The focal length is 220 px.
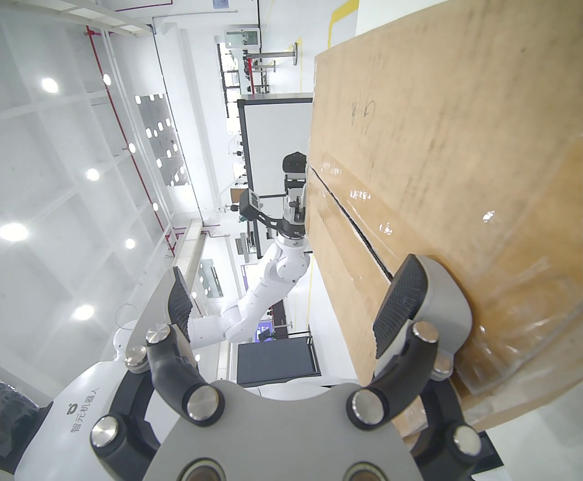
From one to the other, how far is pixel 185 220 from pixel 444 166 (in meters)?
7.17

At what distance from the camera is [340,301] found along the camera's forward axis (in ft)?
0.78

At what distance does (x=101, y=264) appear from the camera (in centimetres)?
406.1

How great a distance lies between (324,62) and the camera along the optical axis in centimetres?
23.3

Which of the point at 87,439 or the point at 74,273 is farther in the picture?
the point at 74,273

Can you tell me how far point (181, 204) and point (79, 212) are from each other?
2.79 metres

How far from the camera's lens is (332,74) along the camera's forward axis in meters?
0.21

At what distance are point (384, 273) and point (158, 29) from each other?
6784mm

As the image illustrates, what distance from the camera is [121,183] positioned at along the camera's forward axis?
4.74m

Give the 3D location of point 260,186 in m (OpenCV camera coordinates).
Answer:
(-0.104, -0.214, 0.899)

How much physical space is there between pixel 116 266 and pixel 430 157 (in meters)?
5.66

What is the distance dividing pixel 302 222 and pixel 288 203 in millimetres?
46

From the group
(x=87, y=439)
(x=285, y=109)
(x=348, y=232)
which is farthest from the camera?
(x=285, y=109)

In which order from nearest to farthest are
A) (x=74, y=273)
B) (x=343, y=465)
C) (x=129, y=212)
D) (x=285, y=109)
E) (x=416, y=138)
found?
(x=343, y=465)
(x=416, y=138)
(x=285, y=109)
(x=74, y=273)
(x=129, y=212)

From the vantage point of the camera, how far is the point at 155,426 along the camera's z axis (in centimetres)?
37.3

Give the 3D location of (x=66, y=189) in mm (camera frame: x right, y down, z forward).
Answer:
(-3672, -852, 3505)

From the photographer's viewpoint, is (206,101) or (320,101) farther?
(206,101)

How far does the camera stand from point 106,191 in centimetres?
436.2

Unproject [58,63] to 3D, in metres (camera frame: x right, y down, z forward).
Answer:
(-3.821, -2.996, 3.237)

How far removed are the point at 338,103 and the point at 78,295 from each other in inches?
195.91

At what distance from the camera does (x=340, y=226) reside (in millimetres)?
229

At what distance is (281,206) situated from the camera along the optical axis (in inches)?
37.97

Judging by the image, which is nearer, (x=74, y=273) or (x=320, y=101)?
(x=320, y=101)
